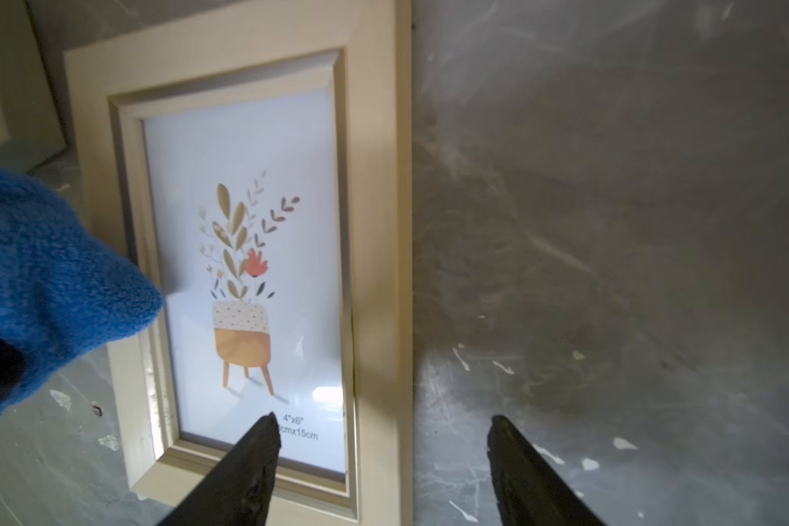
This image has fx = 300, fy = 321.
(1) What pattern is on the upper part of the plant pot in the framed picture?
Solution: The upper part of the pot is pale with small dark specks.
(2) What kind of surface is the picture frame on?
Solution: A grey, marble-look surface
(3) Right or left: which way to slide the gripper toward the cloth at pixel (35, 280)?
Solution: left
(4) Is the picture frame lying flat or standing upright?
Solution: The picture frame is lying flat, face up.
